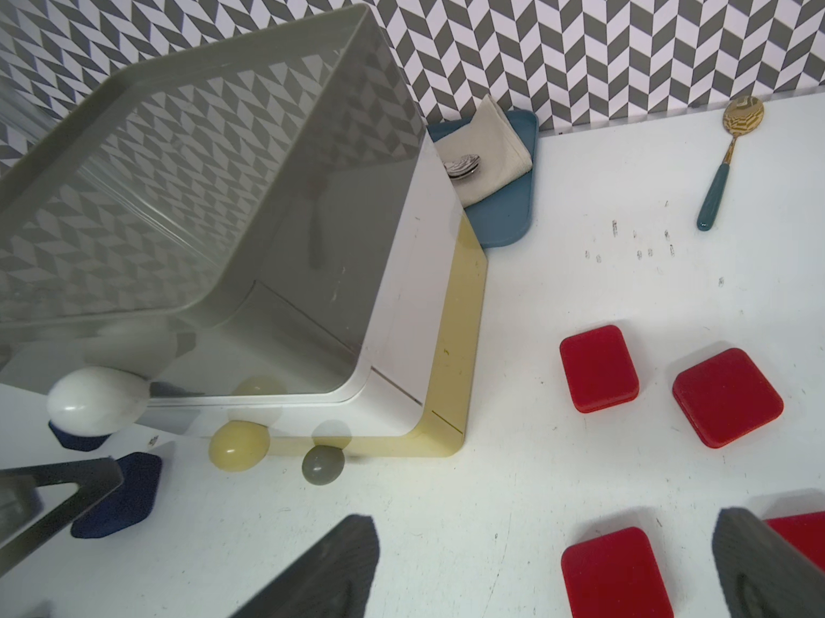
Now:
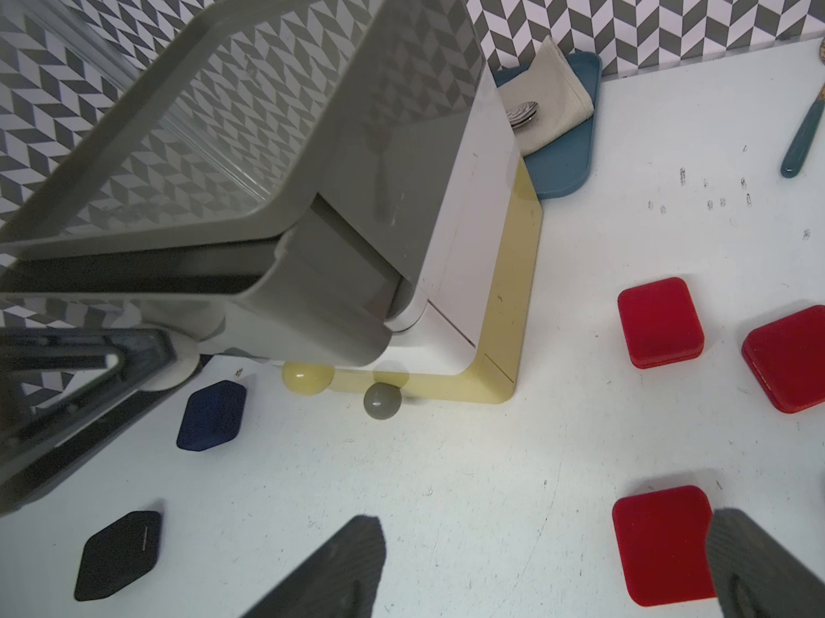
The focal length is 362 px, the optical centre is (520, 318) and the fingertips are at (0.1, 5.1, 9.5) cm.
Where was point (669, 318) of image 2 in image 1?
[607, 363]
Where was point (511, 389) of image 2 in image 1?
[460, 441]
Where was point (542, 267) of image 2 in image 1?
[488, 316]
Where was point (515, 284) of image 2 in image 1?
[462, 334]
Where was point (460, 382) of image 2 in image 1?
[406, 440]
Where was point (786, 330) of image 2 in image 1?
[708, 371]
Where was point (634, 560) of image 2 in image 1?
[583, 609]
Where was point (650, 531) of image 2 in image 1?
[598, 577]
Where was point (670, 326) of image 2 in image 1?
[607, 371]
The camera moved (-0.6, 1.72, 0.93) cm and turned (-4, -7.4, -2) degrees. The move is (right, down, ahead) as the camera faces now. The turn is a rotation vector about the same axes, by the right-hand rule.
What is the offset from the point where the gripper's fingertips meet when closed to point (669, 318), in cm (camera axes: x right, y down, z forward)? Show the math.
In image 1: (607, 363)
Lens distortion: small, but non-square pixels can throw off triangulation
Depth by eye ≈ 27.0 cm
Right of the camera = (x − centre x) × depth ÷ focal length = (669 − 520) × 27.0 ÷ 362 = 11.1 cm
Down from the camera = (y − centre y) × depth ÷ focal length = (318 − 318) × 27.0 ÷ 362 = 0.0 cm
Offset = (right, down, depth) − fingertips = (11.1, 0.0, 27.0) − (0.1, 5.1, 9.5) = (11.0, -5.1, 17.5) cm
Would closing now pinch that exact spot? no
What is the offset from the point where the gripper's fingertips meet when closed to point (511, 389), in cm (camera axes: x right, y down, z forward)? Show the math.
In image 1: (460, 441)
Lens distortion: small, but non-square pixels can throw off triangulation
Depth by eye ≈ 29.4 cm
Right of the camera ≈ -0.7 cm
Down from the camera ≈ 5.4 cm
Offset = (right, down, depth) − fingertips = (-0.7, 5.4, 29.4) − (0.1, 5.1, 9.5) = (-0.8, 0.3, 19.9) cm
Would closing now pinch that exact spot? no
